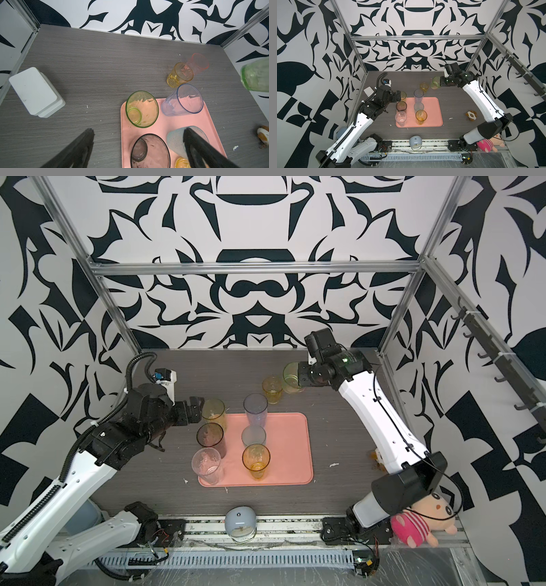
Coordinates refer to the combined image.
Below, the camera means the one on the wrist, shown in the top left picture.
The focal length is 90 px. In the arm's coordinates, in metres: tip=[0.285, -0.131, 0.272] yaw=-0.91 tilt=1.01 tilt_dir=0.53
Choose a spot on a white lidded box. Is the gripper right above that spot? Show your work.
White lidded box: at (36, 93)
Where the gripper would land: (121, 137)
Offset right in the picture ~ -0.254 m
Offset up in the picture ~ 0.107 m
Picture right, in the arm's axes = (cos(yaw), sin(yaw)) = (cos(-0.91), sin(-0.91)) = (0.614, -0.790)
Picture up, in the arm's axes = (-sin(yaw), cos(yaw)) = (0.790, 0.614)
Move = offset right * picture right + offset up * picture up = -0.254 * (0.614, -0.790) + 0.107 * (0.790, 0.614) = (-0.071, 0.266) m
Target = tip + move = (0.285, -0.131) + (-0.071, 0.266) = (0.214, 0.135) m
Length of the move = sqrt((-0.071)**2 + 0.266**2) = 0.275 m
Lined up (within 0.02 m)? 0.275 >= 0.02, so no
